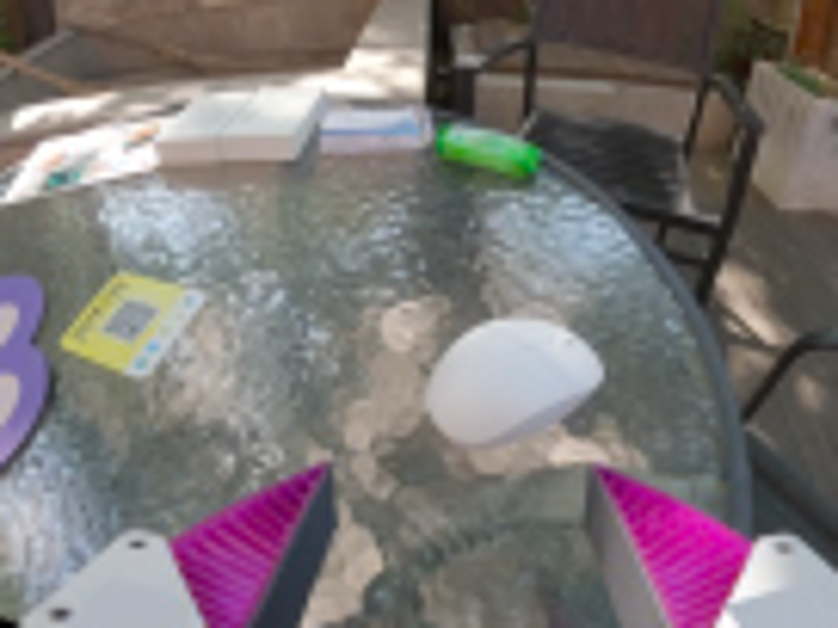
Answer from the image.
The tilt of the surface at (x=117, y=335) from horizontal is 0°.
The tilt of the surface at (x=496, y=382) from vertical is 52°.
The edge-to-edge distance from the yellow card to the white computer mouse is 6.5 inches.
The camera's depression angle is 44°.
